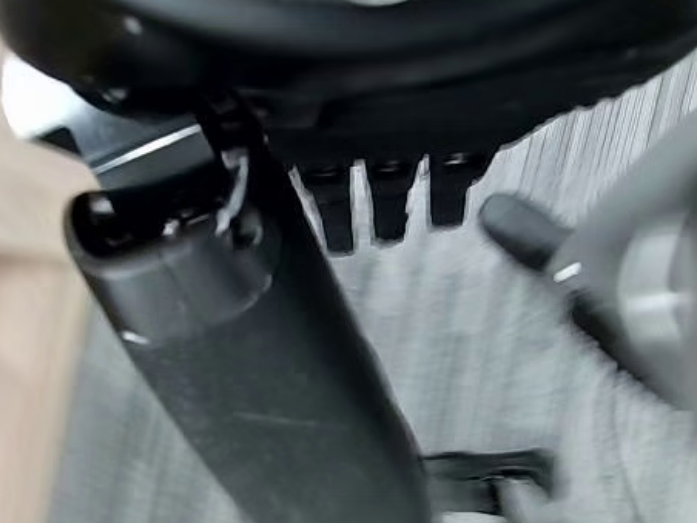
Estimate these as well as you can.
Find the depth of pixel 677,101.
57.9cm
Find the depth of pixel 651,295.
19.0cm
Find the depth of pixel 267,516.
9.4cm
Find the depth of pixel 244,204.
6.7cm
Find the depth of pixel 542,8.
5.1cm
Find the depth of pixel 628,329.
20.9cm
